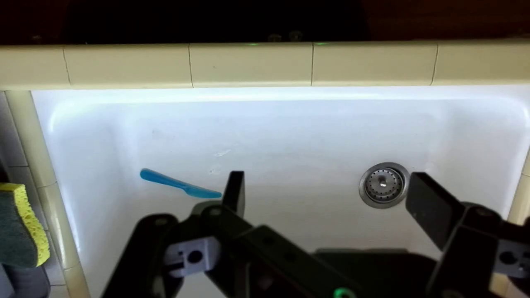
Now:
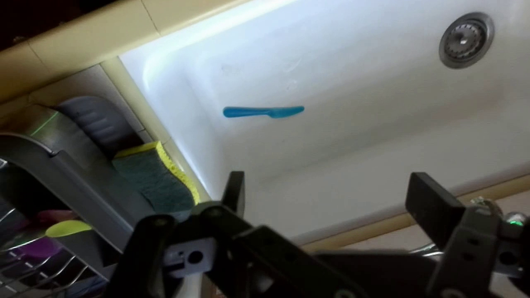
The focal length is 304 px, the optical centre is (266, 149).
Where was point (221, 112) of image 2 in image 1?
[138, 172]
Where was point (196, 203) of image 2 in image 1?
[40, 262]
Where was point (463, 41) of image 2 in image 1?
[382, 184]
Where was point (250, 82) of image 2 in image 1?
[175, 153]
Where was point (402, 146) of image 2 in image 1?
hidden
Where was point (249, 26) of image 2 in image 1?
[188, 105]
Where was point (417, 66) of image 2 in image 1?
[337, 193]
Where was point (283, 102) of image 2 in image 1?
[202, 182]
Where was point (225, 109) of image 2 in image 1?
[142, 170]
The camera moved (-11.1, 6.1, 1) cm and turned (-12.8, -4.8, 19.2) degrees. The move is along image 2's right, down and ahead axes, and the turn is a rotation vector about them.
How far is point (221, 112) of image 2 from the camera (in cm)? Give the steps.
In image 1: (138, 172)
Lens distortion: small
Corrected for the turn = (138, 172) rotated by (12.8, 4.8, -19.2) degrees = (170, 141)
Parallax in x = 170 − 221 = -51 px
Pixels from centre = 170 − 266 = -96 px
Depth = (focal length × move right − pixels from centre × move ahead) ÷ parallax = (304 × (-11.1) − (-96) × 1) ÷ (-51) = (-3374.4 − (-96)) ÷ (-51) = -3278.4 ÷ (-51) = 64.3 cm
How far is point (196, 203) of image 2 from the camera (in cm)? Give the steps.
In image 1: (40, 262)
Lens distortion: small
Corrected for the turn = (40, 262) rotated by (12.8, 4.8, -19.2) degrees = (124, 242)
Parallax in x = 124 − 196 = -72 px
Pixels from centre = 124 − 266 = -142 px
Depth = (focal length × move right − pixels from centre × move ahead) ÷ parallax = (304 × (-11.1) − (-142) × 1) ÷ (-72) = (-3374.4 − (-142)) ÷ (-72) = -3232.4 ÷ (-72) = 44.9 cm
